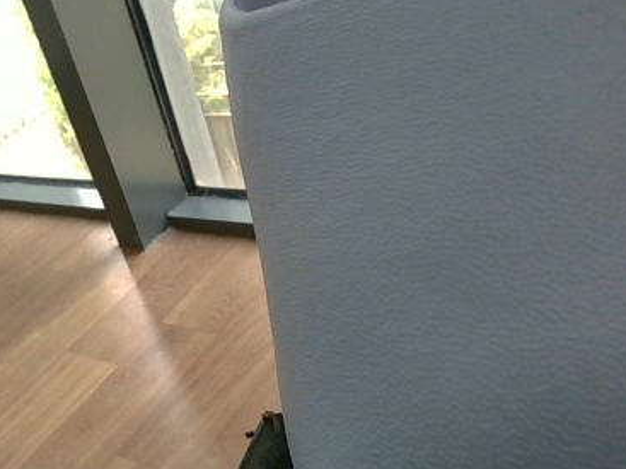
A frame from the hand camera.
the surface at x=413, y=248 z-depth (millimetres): 74
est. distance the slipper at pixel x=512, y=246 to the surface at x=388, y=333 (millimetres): 15
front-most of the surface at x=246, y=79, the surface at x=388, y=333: surface at x=388, y=333
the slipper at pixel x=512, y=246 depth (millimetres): 70
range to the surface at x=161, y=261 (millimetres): 1383
